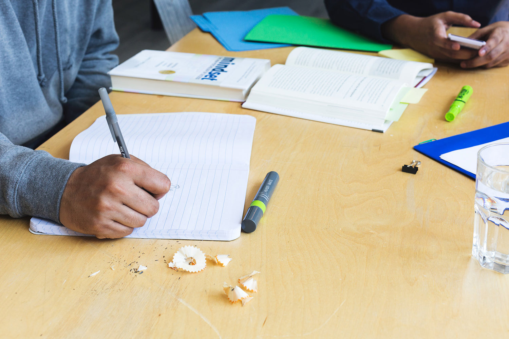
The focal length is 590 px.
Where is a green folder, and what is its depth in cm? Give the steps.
Location: (310, 33)
Edge pixels: (253, 27), (391, 45)
Size in the image = √((391 - 253)² + (45 - 27)²) = 139 px
Physical size ≈ 28.2 cm
Depth = focal length × physical size / size in the image = 590 × 28.2 / 139 = 119.7 cm
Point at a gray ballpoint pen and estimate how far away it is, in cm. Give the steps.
Location: (113, 122)
Edge pixels: (100, 87), (128, 158)
Size in the image = √((128 - 100)² + (158 - 87)²) = 76 px
Physical size ≈ 8.4 cm
Depth = focal length × physical size / size in the image = 590 × 8.4 / 76 = 65.2 cm
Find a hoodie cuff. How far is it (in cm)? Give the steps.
Location: (43, 186)
Edge pixels: (29, 215), (58, 158)
Size in the image = √((58 - 29)² + (215 - 158)²) = 64 px
Physical size ≈ 7.0 cm
Depth = focal length × physical size / size in the image = 590 × 7.0 / 64 = 64.5 cm
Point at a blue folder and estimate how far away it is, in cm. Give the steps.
Location: (238, 27)
Edge pixels: (198, 26), (297, 14)
Size in the image = √((297 - 198)² + (26 - 14)²) = 100 px
Physical size ≈ 21.2 cm
Depth = focal length × physical size / size in the image = 590 × 21.2 / 100 = 125.1 cm
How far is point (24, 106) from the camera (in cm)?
92.6
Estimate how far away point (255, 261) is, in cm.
60.3
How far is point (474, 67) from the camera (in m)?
1.00
